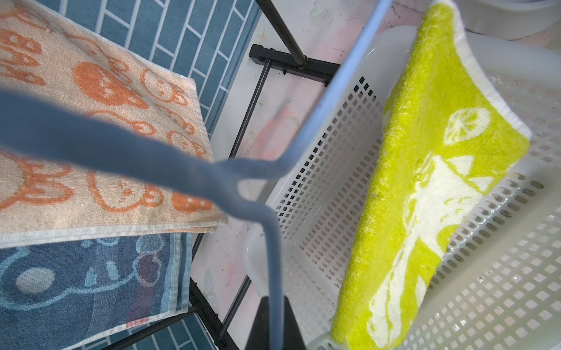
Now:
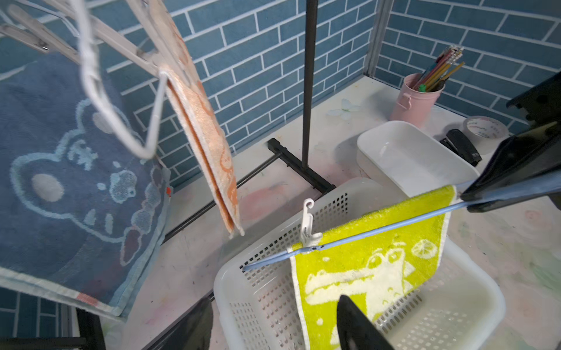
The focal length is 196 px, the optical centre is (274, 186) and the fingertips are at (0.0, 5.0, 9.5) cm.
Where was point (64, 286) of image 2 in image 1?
[107, 329]
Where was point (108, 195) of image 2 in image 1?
[99, 246]
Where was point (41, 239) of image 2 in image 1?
[49, 328]
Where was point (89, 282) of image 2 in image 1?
[129, 313]
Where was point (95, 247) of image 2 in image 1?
[108, 299]
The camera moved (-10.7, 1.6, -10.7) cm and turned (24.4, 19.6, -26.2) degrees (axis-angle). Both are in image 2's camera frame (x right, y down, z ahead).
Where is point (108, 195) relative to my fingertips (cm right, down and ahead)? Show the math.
Same point in image 1: (99, 246)
Lens distortion: small
Without the rotation = (99, 246) rotated by (-24.4, -19.6, 26.2) degrees = (-206, 234)
Shift in x = -206 - 108 = -314 px
Pixels from centre = -206 - 274 = -480 px
Depth = (focal length * move right - pixels from centre * move ahead) / shift = (196 * (-10.7) - (-480) * (-10.7)) / (-314) = (-2097.2 - 5136) / (-314) = -7233.2 / (-314) = 23.0 cm
Right of the camera ≈ -19.4 cm
Down from the camera ≈ 0.9 cm
Offset = (right, down, depth) - fingertips = (-19.4, 0.9, 23.0) - (0.0, 5.0, 9.5) = (-19.4, -4.1, 13.5) cm
Between the fingers? no
